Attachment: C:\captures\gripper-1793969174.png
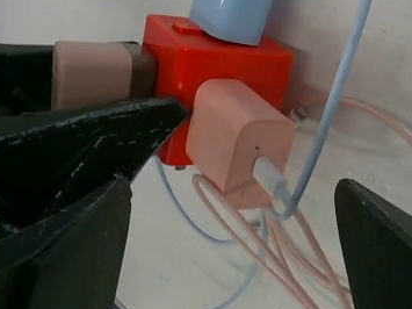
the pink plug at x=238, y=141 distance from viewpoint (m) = 0.172
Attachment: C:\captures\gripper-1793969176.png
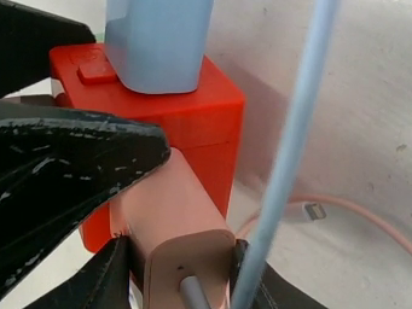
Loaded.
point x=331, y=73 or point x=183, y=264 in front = point x=183, y=264
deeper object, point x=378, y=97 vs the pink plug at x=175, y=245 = point x=378, y=97
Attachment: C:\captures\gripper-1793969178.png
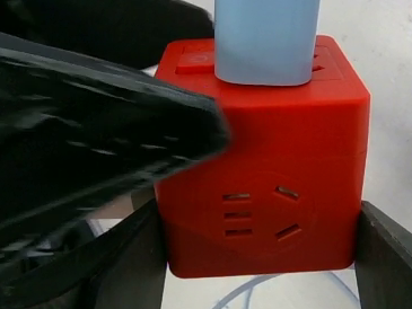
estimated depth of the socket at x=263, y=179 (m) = 0.119
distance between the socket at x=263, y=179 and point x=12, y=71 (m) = 0.064
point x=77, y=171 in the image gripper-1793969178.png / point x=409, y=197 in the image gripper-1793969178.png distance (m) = 0.207
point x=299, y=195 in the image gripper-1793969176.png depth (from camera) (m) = 0.199
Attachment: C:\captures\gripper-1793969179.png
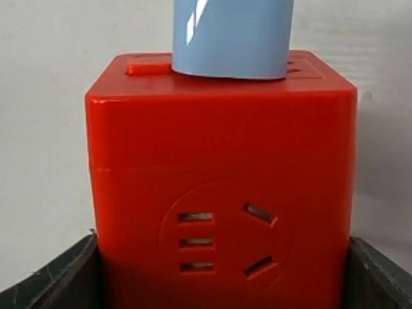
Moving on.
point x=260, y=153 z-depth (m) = 0.121
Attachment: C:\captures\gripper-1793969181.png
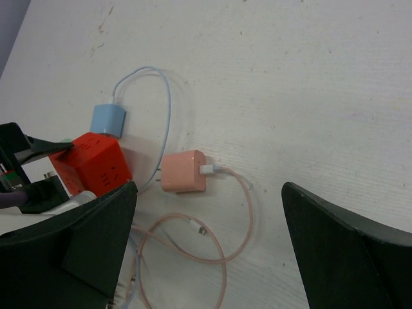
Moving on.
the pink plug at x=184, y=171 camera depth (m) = 0.263
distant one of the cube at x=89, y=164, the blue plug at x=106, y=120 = blue plug
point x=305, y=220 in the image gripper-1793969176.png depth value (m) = 0.199
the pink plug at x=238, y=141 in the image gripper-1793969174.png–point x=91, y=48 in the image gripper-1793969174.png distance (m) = 0.091
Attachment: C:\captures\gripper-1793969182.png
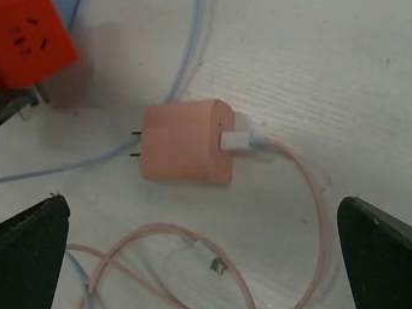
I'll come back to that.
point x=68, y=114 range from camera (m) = 0.319
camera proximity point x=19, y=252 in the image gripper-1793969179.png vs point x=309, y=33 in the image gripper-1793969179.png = point x=309, y=33 in the image gripper-1793969179.png
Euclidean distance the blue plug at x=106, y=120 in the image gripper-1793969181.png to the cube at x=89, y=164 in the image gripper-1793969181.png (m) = 0.088
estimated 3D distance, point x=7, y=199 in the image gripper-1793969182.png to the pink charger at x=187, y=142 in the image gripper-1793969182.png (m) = 0.167
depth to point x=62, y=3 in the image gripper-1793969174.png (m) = 0.426
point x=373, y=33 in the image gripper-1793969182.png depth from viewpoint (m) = 0.229
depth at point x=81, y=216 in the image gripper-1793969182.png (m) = 0.299
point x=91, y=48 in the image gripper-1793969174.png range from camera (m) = 0.215
